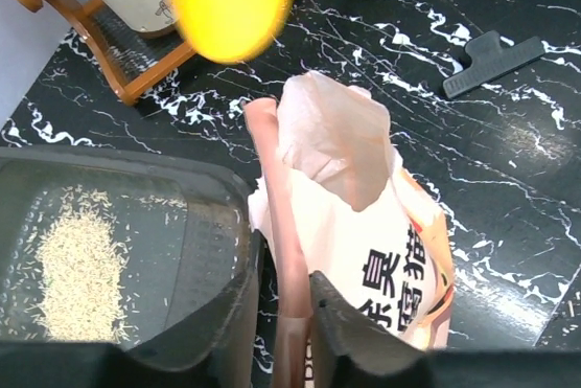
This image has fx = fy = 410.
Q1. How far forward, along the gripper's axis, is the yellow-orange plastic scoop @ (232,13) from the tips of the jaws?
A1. ~105mm

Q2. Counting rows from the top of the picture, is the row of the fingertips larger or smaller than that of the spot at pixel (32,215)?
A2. larger

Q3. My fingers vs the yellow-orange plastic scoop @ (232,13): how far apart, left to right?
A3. 22mm to the left

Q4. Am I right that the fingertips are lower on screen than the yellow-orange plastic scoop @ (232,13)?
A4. yes

